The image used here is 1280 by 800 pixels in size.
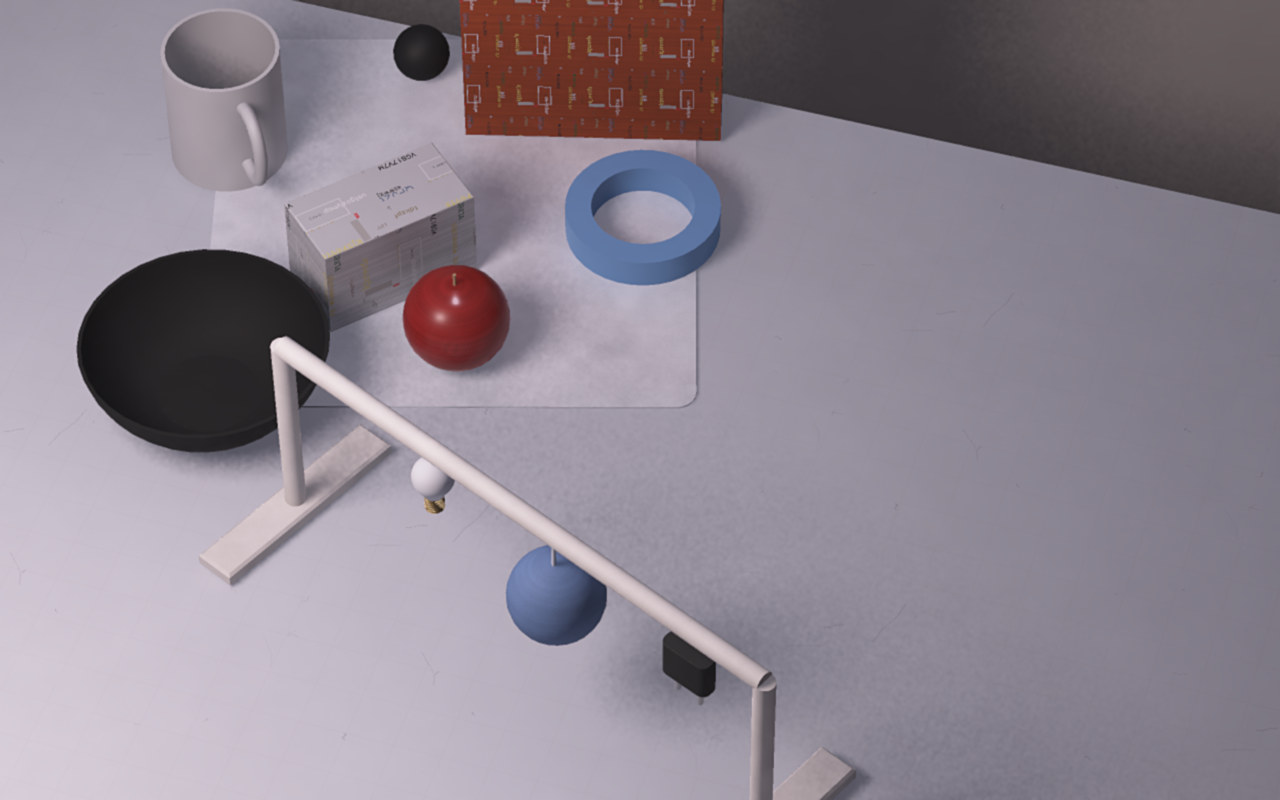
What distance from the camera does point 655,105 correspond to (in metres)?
3.457

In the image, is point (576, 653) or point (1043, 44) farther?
point (1043, 44)

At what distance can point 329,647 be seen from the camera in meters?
3.173

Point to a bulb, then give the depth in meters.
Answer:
[431, 485], 3.070 meters

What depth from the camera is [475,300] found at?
328.9cm

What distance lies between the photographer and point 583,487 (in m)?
3.266

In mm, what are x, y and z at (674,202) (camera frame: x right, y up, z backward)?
(25, 146, -3443)

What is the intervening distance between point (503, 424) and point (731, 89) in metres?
0.689

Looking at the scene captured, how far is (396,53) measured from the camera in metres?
3.505

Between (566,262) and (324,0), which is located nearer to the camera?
(566,262)

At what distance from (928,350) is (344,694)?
51.0 cm

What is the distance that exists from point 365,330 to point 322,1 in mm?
689

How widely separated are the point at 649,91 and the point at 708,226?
0.400 feet

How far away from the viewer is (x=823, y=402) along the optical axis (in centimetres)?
331.7

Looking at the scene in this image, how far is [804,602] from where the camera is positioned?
3.198 meters

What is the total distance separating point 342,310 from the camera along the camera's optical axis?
10.987ft

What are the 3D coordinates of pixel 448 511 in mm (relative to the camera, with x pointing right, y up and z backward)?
(-133, -78, -3252)

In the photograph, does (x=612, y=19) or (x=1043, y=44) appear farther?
(x=1043, y=44)
